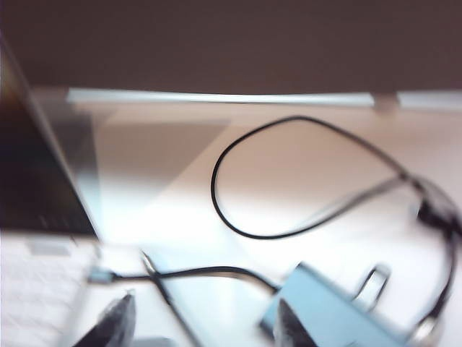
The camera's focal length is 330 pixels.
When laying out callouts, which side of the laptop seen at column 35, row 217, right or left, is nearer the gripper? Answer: right
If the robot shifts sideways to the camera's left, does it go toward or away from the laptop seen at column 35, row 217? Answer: toward
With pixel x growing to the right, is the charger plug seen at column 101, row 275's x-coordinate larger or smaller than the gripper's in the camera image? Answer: smaller
